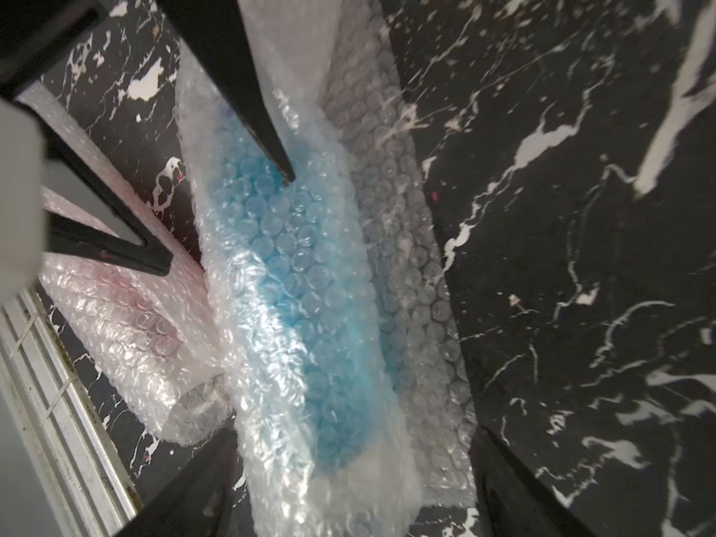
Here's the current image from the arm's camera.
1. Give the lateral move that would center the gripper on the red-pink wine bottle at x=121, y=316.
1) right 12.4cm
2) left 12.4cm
2
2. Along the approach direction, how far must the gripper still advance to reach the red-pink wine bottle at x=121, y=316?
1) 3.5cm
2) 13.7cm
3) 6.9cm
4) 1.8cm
3
